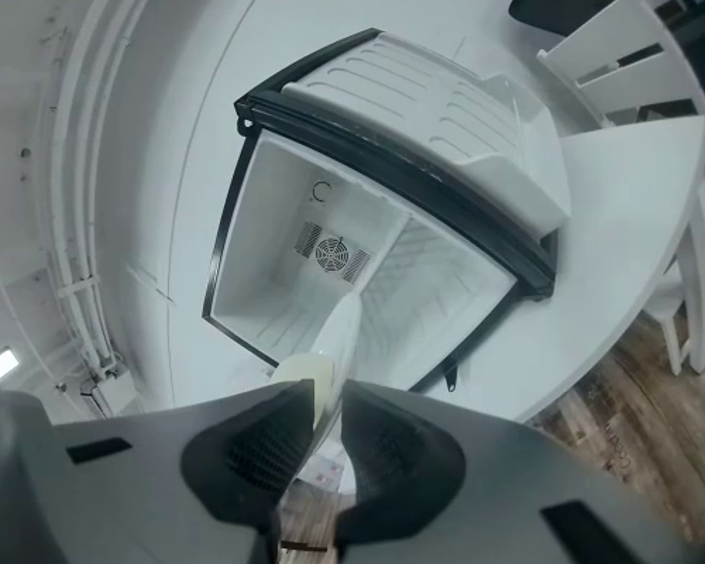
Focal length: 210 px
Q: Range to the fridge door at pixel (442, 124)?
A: It's roughly 9.9 inches from the lens.
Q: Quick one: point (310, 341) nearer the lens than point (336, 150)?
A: No.
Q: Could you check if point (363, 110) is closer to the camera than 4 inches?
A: No.
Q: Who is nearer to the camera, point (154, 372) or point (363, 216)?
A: Should be point (363, 216).
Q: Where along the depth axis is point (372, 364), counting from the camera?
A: About 21.5 inches from the camera.
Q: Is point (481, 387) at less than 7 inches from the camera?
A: No.
